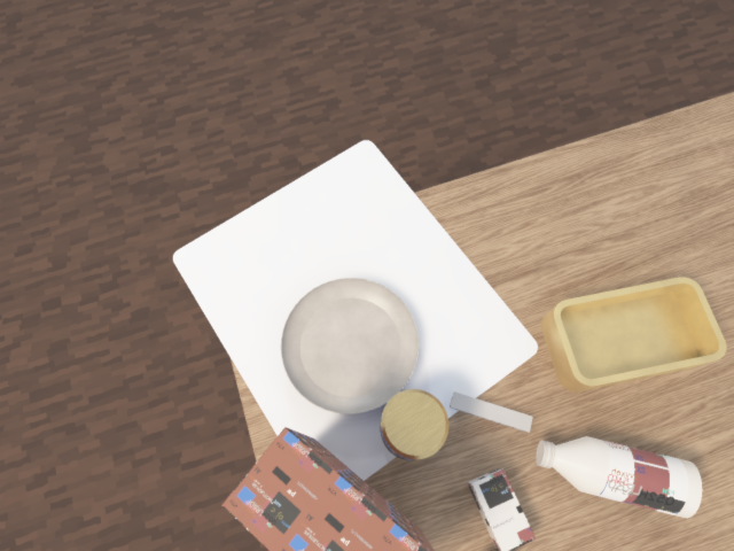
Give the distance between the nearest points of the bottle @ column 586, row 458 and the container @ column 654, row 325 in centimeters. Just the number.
6

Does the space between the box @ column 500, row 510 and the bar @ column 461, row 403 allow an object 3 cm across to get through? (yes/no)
yes

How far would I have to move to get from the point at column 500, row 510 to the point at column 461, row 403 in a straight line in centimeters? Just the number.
13

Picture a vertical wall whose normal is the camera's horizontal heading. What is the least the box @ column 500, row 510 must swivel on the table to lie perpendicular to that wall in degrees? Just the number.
19

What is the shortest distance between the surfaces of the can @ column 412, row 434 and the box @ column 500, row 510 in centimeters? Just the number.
6

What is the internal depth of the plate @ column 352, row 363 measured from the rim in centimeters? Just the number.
2

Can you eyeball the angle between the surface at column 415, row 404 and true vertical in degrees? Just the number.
90

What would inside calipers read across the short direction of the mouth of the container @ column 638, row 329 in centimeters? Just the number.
9

